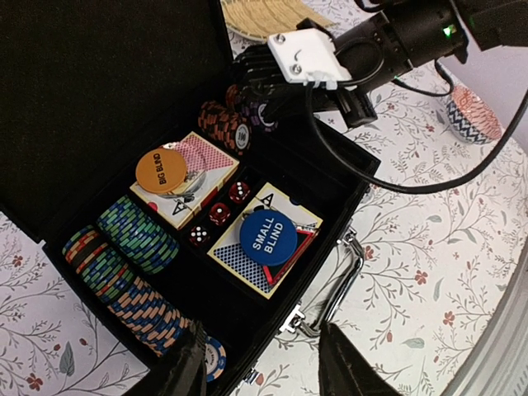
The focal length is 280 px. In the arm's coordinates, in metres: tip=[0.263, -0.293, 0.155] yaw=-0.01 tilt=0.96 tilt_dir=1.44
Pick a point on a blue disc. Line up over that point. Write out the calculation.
Blue disc: at (268, 234)
Where the gripper would land: (237, 336)
Error right in the picture ≈ 0.022 m
Error up in the picture ≈ 0.082 m
Picture right, in the arm's axes = (cos(yaw), sin(yaw)) = (cos(-0.01), sin(-0.01)) = (1.000, -0.010)
Picture up, in the arm's axes = (-sin(yaw), cos(yaw)) = (0.010, 1.000)
Move = error right * picture right + error up * picture up = 0.022 * (1.000, -0.010) + 0.082 * (0.010, 1.000) = (0.023, 0.082) m
New position = tip + move = (0.263, -0.293) + (0.023, 0.082) = (0.286, -0.211) m
Distance to move = sqrt(0.023^2 + 0.082^2) = 0.085 m
Lined up already (within 0.02 m)? 0.085 >= 0.02, so no
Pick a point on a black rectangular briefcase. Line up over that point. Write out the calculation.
Black rectangular briefcase: at (107, 80)
Where the gripper would land: (237, 336)
Error right in the picture ≈ -0.131 m
Error up in the picture ≈ 0.193 m
Picture right, in the arm's axes = (cos(yaw), sin(yaw)) = (cos(-0.01), sin(-0.01)) = (1.000, -0.010)
Picture up, in the arm's axes = (-sin(yaw), cos(yaw)) = (0.010, 1.000)
Move = error right * picture right + error up * picture up = -0.131 * (1.000, -0.010) + 0.193 * (0.010, 1.000) = (-0.129, 0.194) m
New position = tip + move = (0.263, -0.293) + (-0.129, 0.194) = (0.134, -0.099) m
Distance to move = sqrt((-0.129)^2 + 0.194^2) = 0.233 m
Lined up already (within 0.02 m)? 0.233 >= 0.02, so no
